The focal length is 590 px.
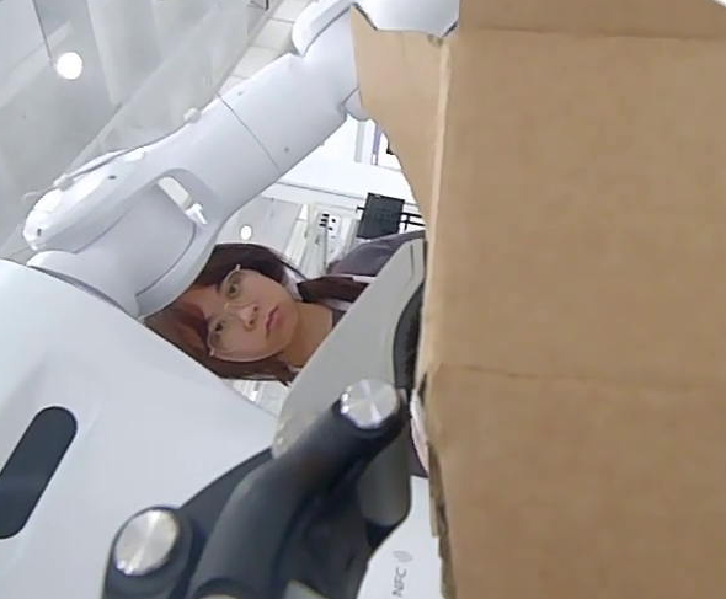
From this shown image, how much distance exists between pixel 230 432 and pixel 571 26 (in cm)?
36.4

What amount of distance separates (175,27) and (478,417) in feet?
23.097

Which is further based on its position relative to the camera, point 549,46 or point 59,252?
point 59,252

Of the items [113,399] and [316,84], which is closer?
[113,399]

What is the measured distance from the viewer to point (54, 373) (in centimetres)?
36.9

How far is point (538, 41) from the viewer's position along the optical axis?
0.102 meters

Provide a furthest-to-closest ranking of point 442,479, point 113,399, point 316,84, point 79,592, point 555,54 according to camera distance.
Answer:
1. point 316,84
2. point 113,399
3. point 79,592
4. point 555,54
5. point 442,479

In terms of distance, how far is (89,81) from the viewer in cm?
554.5

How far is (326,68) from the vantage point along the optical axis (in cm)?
49.8

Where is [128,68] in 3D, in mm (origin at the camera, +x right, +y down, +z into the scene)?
(-2282, -2255, 5832)

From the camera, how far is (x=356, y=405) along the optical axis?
85mm

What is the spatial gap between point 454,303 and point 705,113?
0.193ft

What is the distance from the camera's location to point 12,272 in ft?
1.392

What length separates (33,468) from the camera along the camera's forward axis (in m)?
0.345

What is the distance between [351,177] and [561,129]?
601.3 cm

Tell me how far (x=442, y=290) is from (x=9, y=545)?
0.337 meters

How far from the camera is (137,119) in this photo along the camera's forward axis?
604.8 cm

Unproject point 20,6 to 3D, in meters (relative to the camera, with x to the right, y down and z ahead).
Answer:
(-2.738, -2.330, 4.777)

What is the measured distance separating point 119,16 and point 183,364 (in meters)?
6.160

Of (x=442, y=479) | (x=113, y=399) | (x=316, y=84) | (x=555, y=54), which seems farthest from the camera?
(x=316, y=84)

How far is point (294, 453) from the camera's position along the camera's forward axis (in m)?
0.082

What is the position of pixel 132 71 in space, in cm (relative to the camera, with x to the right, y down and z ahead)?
(-226.1, -223.5, 587.3)

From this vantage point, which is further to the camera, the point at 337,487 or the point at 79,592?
the point at 79,592
